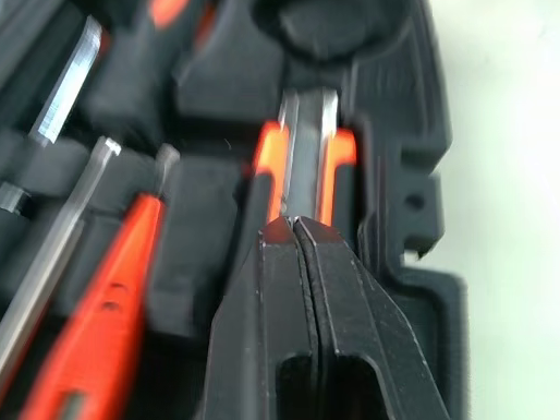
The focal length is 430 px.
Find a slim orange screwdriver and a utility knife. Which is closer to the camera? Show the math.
Slim orange screwdriver: at (89, 330), depth ~ 9.3 cm
Utility knife: at (305, 154), depth ~ 12.5 cm
Compare the depths: 9.3 < 12.5
Answer: slim orange screwdriver
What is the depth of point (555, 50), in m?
0.172
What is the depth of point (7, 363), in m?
0.097
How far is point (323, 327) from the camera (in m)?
0.060
